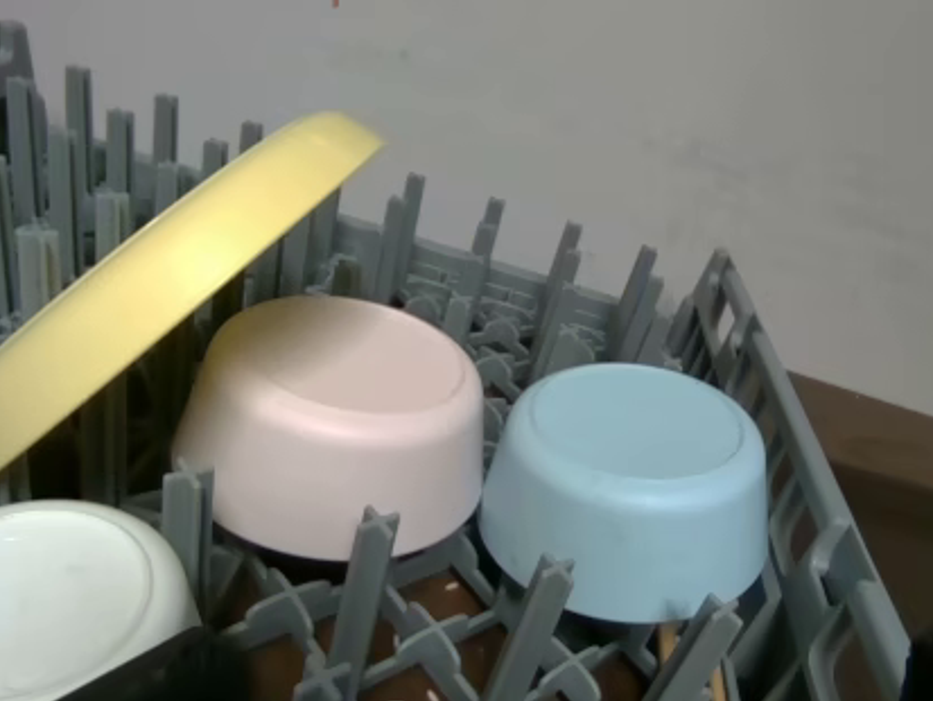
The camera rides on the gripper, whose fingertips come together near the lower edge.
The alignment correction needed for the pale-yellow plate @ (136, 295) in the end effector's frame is 10.6 centimeters left and 1.7 centimeters up.
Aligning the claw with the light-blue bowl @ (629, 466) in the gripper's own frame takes 2.4 centimeters right and 5.6 centimeters down.
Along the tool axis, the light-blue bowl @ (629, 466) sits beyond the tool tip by 14.6 centimeters.
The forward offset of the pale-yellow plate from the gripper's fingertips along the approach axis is 10.5 centimeters.
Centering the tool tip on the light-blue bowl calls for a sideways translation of 2.4 centimeters right.
